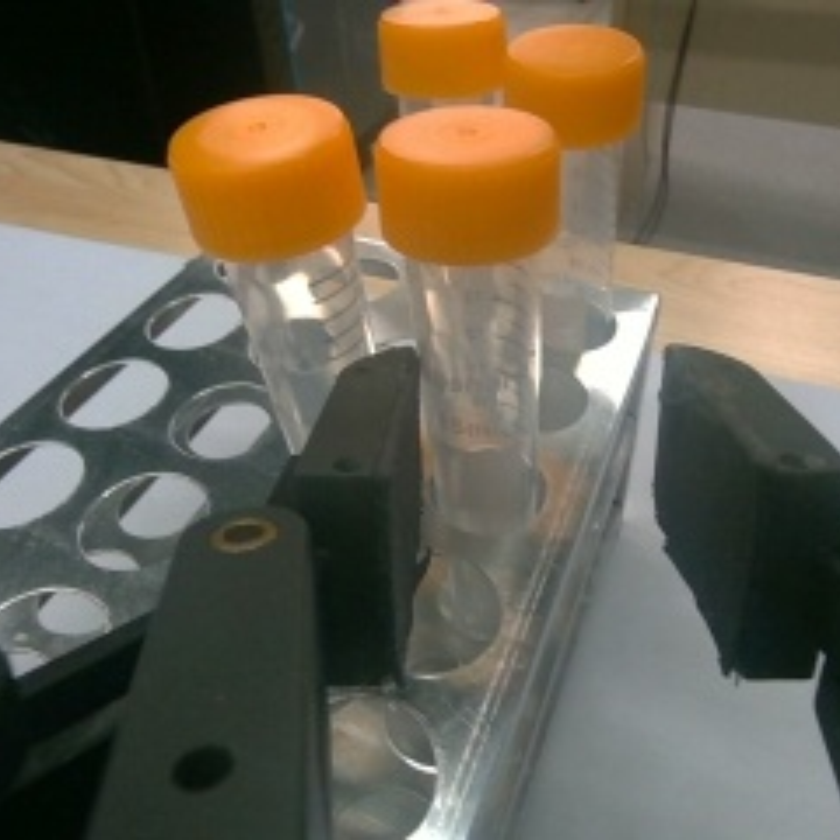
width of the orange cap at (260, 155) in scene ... 20mm
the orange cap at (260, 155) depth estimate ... 82mm
